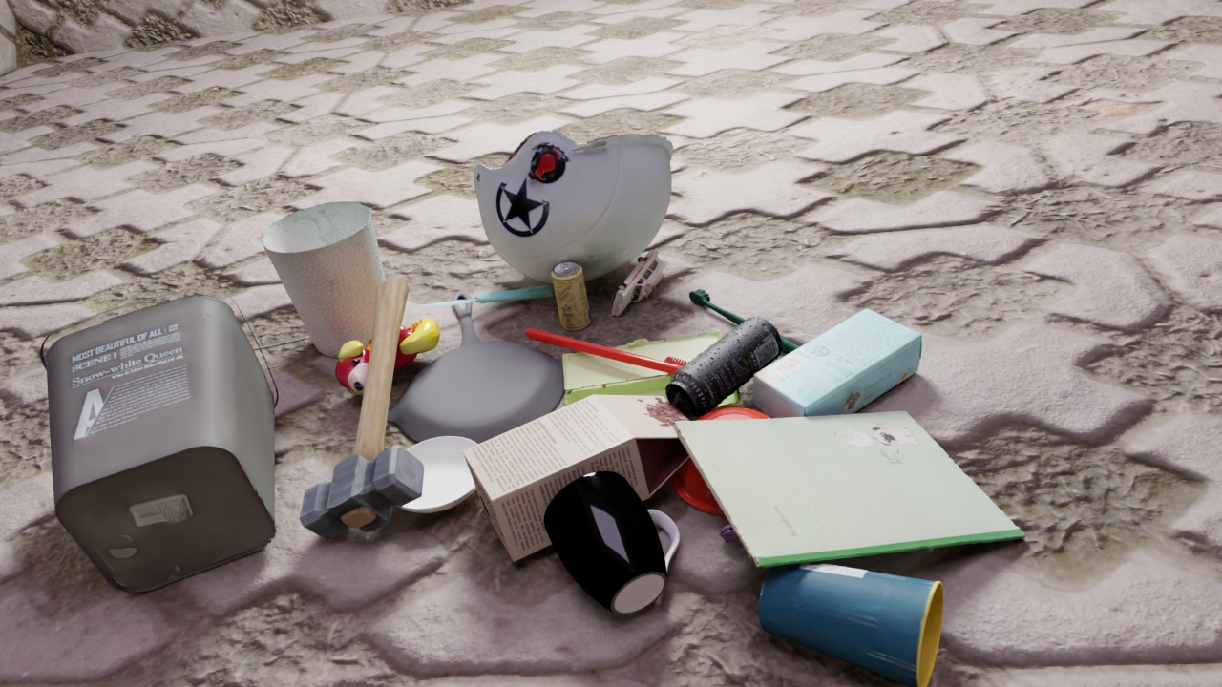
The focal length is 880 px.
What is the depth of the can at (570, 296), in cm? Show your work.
Edges: (564, 262), (576, 331)
True size parallel to the image plane ≈ 8.7 cm
Size in the image = sqrt((576 - 564)^2 + (331 - 262)^2) = 70 px
Distance from the camera = focal length * true size / size in the image = 880 * 8.7 / 70 = 109.4 cm
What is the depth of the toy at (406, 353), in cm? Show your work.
Edges: (338, 381), (434, 320)
True size parallel to the image plane ≈ 13.6 cm
Size in the image = sqrt((434 - 338)^2 + (381 - 320)^2) = 114 px
Distance from the camera = focal length * true size / size in the image = 880 * 13.6 / 114 = 105.0 cm
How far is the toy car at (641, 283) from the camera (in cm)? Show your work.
Edges: (658, 250), (614, 316)
True size parallel to the image plane ≈ 10.2 cm
Size in the image = sqrt((658 - 614)^2 + (316 - 250)^2) = 79 px
Distance from the camera = focal length * true size / size in the image = 880 * 10.2 / 79 = 113.6 cm
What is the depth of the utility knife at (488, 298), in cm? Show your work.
Edges: (424, 304), (553, 290)
True size parallel to the image plane ≈ 17.0 cm
Size in the image = sqrt((553 - 424)^2 + (304 - 290)^2) = 130 px
Distance from the camera = focal length * true size / size in the image = 880 * 17.0 / 130 = 115.1 cm
